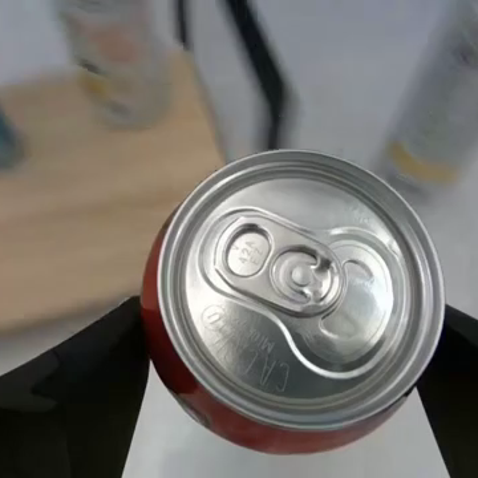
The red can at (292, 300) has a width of 0.06 m.
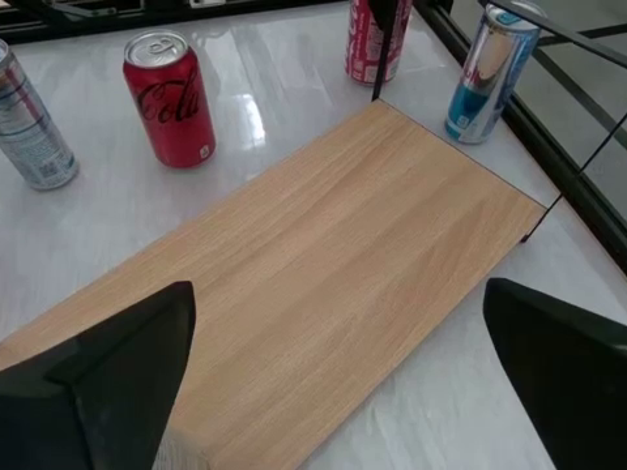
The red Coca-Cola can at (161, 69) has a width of 0.06 m.
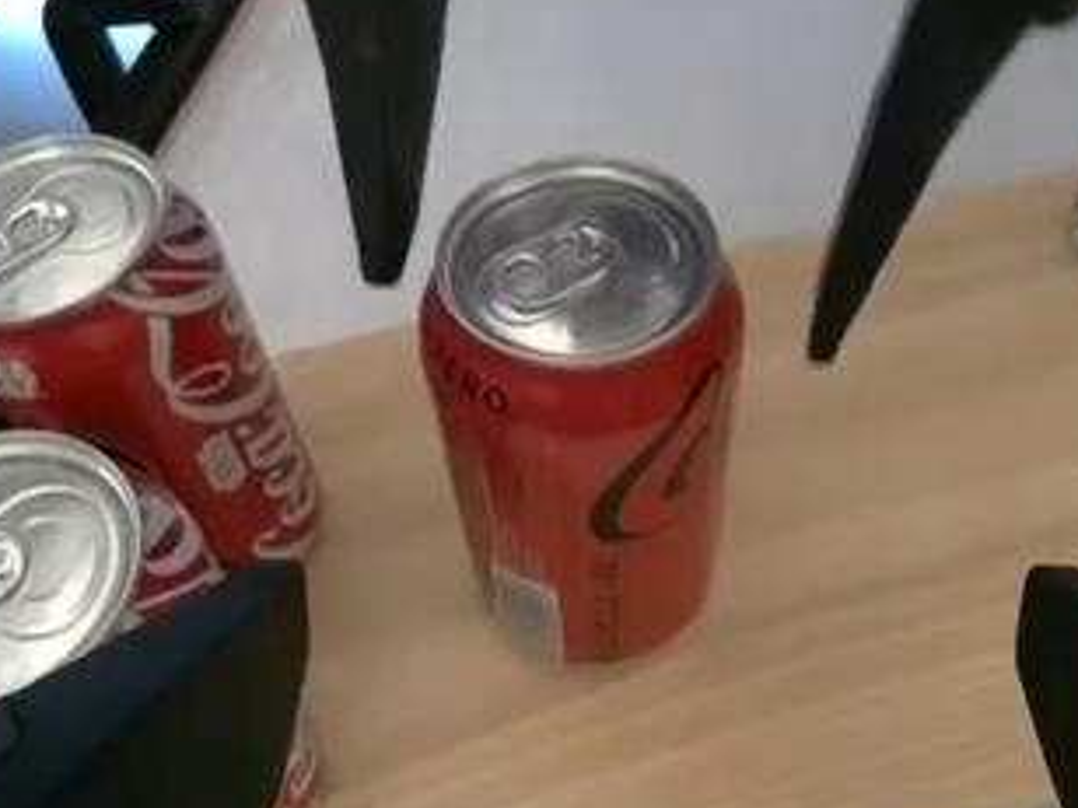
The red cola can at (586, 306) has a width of 0.06 m.
